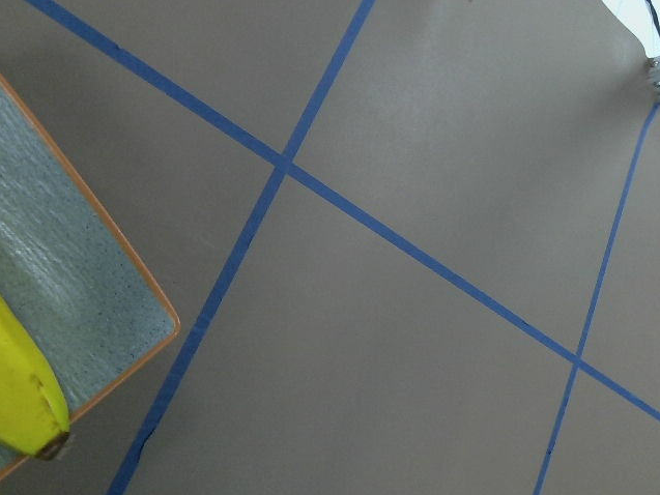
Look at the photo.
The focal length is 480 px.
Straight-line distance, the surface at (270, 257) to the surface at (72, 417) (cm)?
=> 16.7
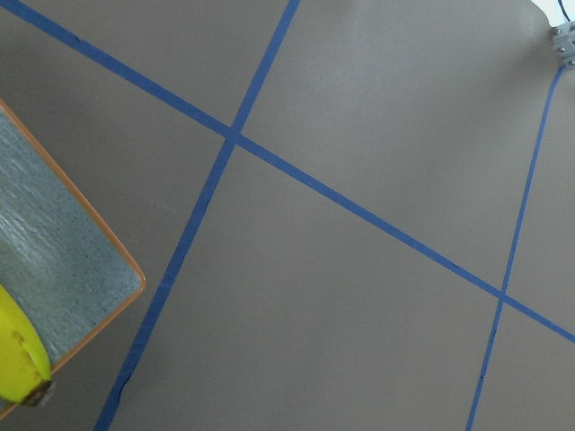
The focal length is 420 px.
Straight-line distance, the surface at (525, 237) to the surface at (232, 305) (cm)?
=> 42.1
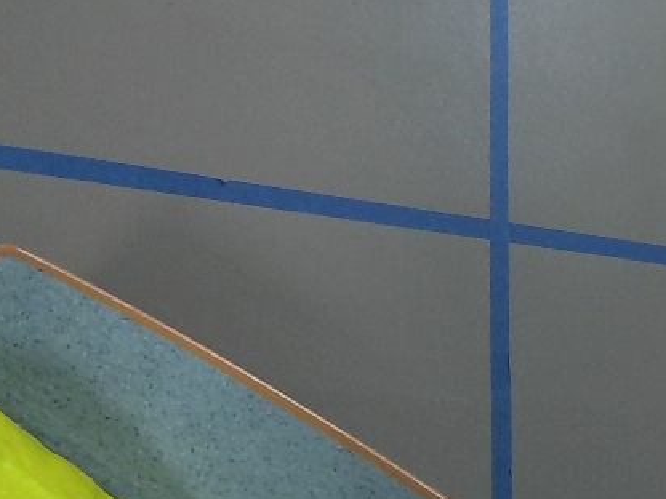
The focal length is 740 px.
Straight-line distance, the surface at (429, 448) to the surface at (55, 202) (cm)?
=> 18.8
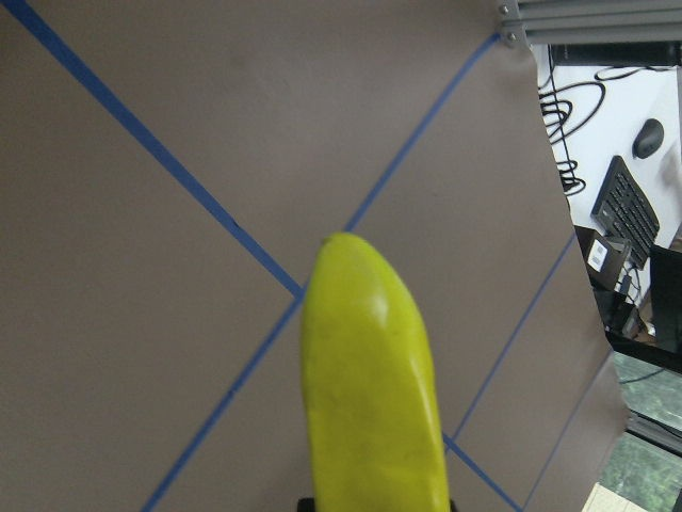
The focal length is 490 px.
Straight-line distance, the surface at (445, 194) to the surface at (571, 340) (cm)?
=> 26.5
